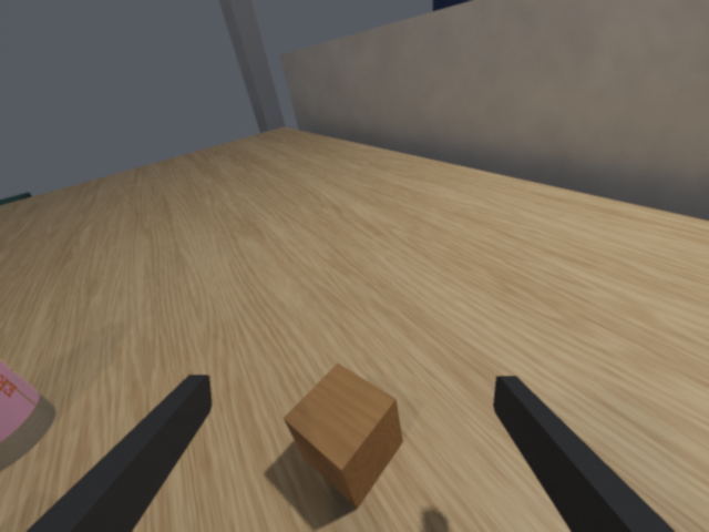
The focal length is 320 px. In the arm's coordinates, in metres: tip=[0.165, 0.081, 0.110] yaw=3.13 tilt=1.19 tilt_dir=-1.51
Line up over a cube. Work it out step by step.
Cube: at (347, 431)
Spot straight below the gripper: (379, 484)
Gap right in the picture: about -0.008 m
Gap up in the picture: about 0.005 m
Picture right, in the arm's axes = (cos(yaw), sin(yaw)) = (cos(3.13), sin(3.13)) = (-1.000, 0.012)
Picture up, in the arm's axes = (-sin(yaw), cos(yaw)) = (-0.012, -1.000)
Move = gap right * picture right + gap up * picture up = -0.008 * (-1.000, 0.012) + 0.005 * (-0.012, -1.000) = (0.008, -0.005) m
Target = tip + move = (0.165, 0.081) + (0.008, -0.005) = (0.173, 0.076) m
Length of the move = sqrt(0.008^2 + (-0.005)^2) = 0.009 m
Already lined up (within 0.02 m)? 0.009 < 0.02, so yes
